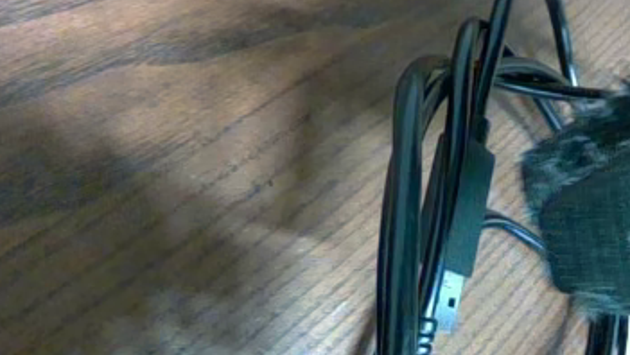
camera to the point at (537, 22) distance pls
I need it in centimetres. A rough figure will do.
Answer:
20 centimetres
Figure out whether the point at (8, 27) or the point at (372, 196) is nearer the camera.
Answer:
The point at (8, 27)
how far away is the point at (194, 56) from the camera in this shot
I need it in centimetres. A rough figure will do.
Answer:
13 centimetres
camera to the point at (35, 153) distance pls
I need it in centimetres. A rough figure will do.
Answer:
12 centimetres
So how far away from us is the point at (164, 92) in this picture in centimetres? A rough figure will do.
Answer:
13 centimetres
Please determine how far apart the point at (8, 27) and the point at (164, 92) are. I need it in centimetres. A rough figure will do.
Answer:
3 centimetres
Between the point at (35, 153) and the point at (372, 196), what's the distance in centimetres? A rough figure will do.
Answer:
8 centimetres
